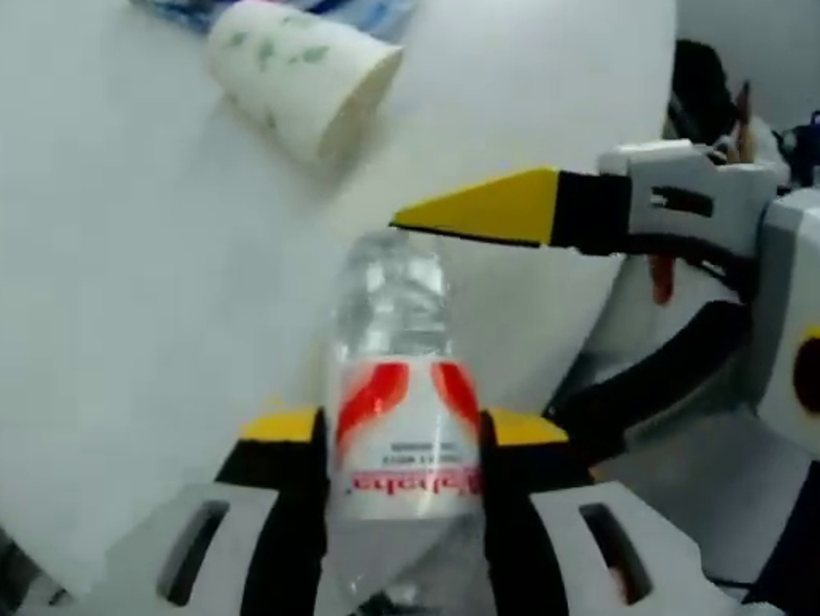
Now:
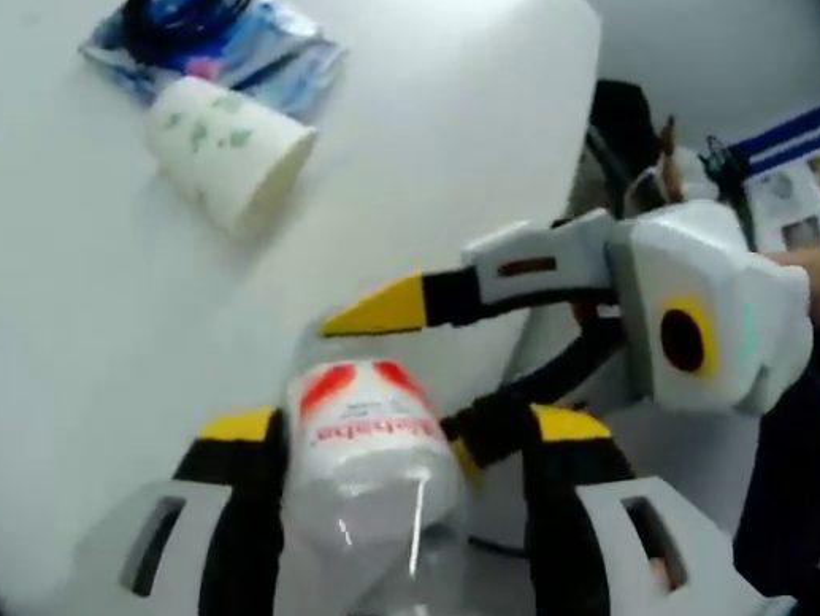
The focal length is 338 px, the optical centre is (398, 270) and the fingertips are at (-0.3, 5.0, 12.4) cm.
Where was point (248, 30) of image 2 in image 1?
out of view
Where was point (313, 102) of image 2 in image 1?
[395, 26]
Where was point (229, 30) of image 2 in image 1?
out of view
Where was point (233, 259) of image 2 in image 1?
[310, 194]
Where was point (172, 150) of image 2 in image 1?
[236, 70]
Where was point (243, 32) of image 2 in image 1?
out of view
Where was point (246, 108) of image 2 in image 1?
[320, 26]
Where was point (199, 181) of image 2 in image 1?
[269, 103]
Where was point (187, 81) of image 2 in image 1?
[250, 3]
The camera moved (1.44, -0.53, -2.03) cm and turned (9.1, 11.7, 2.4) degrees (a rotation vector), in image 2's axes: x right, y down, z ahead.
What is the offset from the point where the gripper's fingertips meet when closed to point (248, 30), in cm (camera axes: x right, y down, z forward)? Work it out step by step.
Match in image 1: out of view, so can't triangulate
Estimated depth ≈ 16.3 cm
Right of the camera ≈ -9.8 cm
Down from the camera ≈ -15.7 cm
From the fingertips = (right, down, depth) - fingertips = (-9.8, -15.7, 16.3) - (-0.3, 5.0, 12.4) = (-9.5, -20.7, 3.9) cm
Between the fingers? no
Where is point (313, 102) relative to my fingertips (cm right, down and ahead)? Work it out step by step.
Match in image 1: (395, 26)
Lens distortion: too large to triangulate
Estimated depth ≈ 22.5 cm
Right of the camera ≈ -6.4 cm
Down from the camera ≈ -12.6 cm
From the fingertips = (right, down, depth) - fingertips = (-6.4, -12.6, 22.5) - (-0.3, 5.0, 12.4) = (-6.1, -17.6, 10.1) cm
Between the fingers? no
